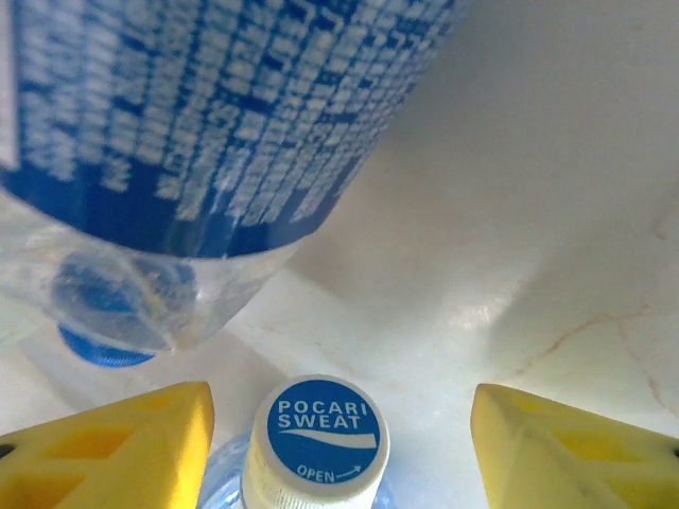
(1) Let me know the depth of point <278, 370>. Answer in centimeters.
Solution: 13.7 centimeters
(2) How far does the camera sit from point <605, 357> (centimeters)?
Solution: 8.6 centimeters
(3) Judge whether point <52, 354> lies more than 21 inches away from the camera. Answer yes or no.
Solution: no
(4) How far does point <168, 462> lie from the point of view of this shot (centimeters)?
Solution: 7.2 centimeters
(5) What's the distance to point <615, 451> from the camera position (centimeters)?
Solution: 6.8 centimeters
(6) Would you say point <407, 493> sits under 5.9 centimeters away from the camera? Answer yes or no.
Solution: no
